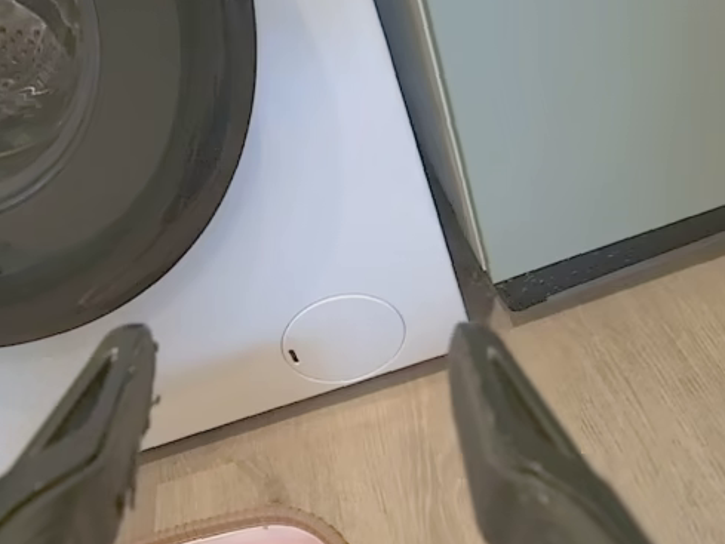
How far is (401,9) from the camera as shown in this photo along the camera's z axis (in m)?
0.505

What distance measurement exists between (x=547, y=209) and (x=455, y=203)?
0.079 metres

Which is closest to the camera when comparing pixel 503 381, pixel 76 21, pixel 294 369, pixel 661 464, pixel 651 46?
pixel 503 381

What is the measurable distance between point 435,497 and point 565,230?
0.254 meters

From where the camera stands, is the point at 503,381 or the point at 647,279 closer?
the point at 503,381

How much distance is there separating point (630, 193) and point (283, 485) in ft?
1.319

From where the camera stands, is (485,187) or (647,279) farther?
(647,279)

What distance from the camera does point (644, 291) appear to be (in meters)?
0.734

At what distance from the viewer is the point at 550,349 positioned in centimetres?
71.6

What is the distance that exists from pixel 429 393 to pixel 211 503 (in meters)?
0.231

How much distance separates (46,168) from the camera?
19.62 inches

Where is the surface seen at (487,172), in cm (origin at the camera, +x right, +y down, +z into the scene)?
(9.8, -8.0, 59.3)

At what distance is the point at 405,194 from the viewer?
57.8cm

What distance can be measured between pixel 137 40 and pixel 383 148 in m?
0.198

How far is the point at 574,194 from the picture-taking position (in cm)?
62.8

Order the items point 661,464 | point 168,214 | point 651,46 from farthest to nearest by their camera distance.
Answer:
point 661,464, point 651,46, point 168,214

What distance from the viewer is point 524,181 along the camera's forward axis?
0.607m

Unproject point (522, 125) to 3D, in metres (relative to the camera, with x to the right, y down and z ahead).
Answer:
(0.122, -0.114, 0.572)

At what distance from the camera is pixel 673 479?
59.4cm

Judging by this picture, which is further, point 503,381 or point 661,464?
point 661,464

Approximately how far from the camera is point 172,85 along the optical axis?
0.448 m

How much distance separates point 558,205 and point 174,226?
32.2 cm

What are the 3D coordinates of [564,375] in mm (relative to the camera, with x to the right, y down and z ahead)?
(180, 93, 691)
